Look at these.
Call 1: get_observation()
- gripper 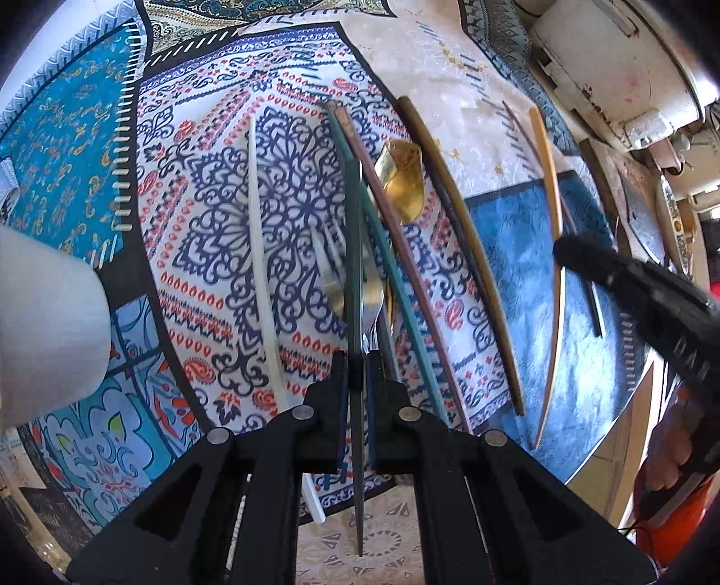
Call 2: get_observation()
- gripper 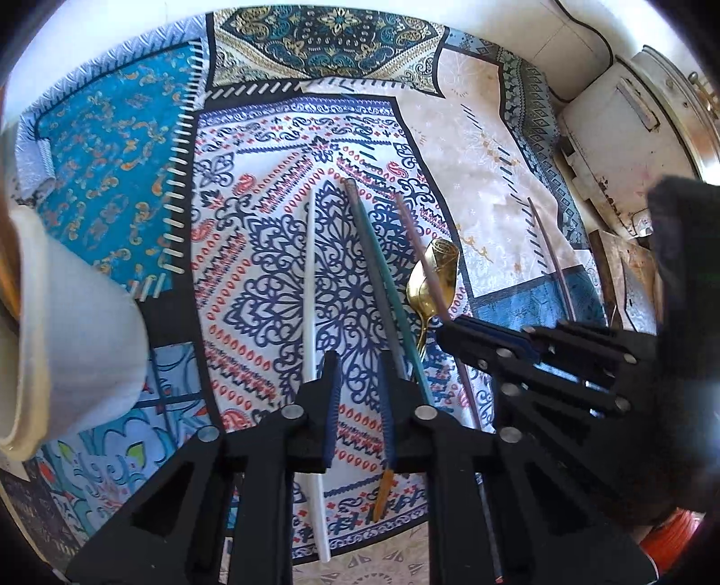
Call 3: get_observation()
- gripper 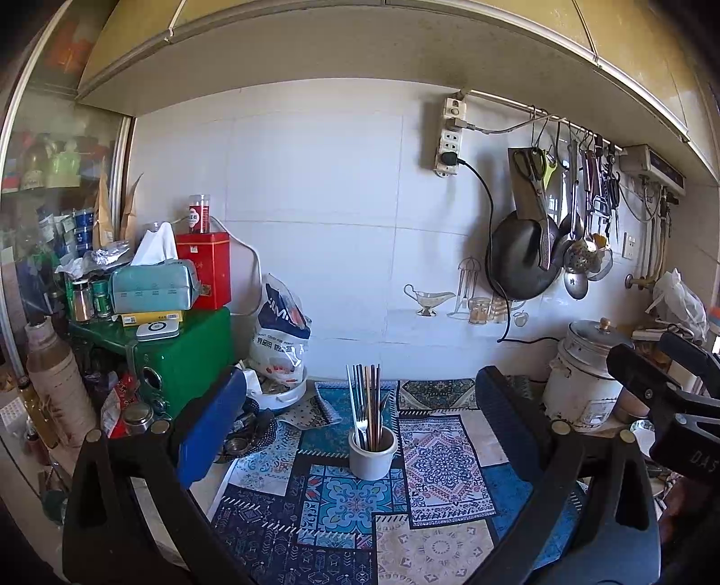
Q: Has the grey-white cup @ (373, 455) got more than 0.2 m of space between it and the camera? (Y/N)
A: Y.
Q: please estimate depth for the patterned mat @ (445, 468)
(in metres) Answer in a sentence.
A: It's roughly 0.482 m from the lens.
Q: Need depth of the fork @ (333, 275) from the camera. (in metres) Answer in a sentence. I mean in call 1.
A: The depth is 0.134 m.
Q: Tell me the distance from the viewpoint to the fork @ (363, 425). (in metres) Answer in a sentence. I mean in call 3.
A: That's 0.495 m.
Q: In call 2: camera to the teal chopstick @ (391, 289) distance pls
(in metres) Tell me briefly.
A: 0.161 m, roughly.
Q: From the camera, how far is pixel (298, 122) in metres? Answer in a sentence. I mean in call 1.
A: I'd estimate 0.138 m.
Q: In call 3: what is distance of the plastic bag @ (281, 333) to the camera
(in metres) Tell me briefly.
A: 0.600 m from the camera.
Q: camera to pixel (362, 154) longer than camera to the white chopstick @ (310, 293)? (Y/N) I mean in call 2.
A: Y.
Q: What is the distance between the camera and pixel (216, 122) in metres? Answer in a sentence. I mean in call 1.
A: The camera is 0.125 m from pixel (216, 122).
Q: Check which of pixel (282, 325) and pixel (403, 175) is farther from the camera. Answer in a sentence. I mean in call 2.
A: It's pixel (403, 175).
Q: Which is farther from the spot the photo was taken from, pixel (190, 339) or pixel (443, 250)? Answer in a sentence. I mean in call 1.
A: That would be pixel (443, 250).
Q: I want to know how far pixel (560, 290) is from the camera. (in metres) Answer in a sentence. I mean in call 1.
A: I'd say 0.131 m.
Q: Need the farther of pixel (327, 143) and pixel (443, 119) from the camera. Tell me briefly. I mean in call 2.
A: pixel (443, 119)
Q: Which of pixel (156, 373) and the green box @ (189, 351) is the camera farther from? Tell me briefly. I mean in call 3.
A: The green box @ (189, 351).
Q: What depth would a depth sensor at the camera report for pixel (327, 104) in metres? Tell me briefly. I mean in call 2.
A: Roughly 0.189 m.
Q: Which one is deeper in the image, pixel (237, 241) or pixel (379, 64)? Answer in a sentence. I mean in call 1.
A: I'd go with pixel (379, 64).
